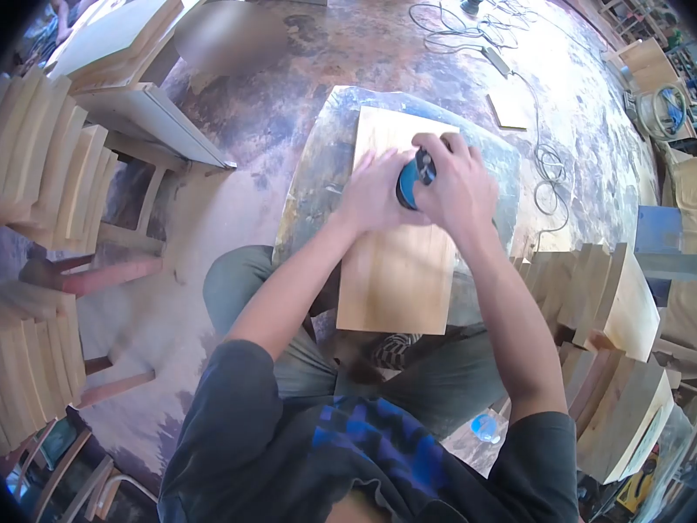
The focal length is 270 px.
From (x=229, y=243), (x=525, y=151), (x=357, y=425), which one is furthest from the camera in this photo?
(x=525, y=151)

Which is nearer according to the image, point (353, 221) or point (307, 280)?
point (307, 280)

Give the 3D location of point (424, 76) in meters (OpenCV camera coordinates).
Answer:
(0.298, -0.757, 0.867)

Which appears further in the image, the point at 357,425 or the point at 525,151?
the point at 525,151

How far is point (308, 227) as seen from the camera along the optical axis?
0.461m

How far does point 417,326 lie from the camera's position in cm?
44.7

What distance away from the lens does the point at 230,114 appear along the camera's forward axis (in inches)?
32.01

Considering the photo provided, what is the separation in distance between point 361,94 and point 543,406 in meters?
0.609

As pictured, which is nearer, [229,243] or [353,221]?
[353,221]

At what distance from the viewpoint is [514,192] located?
0.498 meters

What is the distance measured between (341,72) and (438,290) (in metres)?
0.895

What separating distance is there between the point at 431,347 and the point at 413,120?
0.474 m

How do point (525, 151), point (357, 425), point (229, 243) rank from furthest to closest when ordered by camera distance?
point (525, 151)
point (229, 243)
point (357, 425)

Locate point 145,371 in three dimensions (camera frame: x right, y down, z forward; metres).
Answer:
(-0.812, 0.419, 0.768)

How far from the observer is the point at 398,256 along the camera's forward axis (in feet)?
1.450

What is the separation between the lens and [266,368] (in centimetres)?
28.8

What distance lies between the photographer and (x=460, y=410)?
1.449ft

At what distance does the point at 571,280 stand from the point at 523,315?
0.360 m

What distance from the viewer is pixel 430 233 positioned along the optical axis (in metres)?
0.448

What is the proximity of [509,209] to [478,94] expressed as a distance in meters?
0.754

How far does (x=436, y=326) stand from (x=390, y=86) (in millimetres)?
882

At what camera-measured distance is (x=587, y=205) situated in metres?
0.974

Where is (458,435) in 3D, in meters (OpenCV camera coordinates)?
(0.473, 0.751, 0.911)
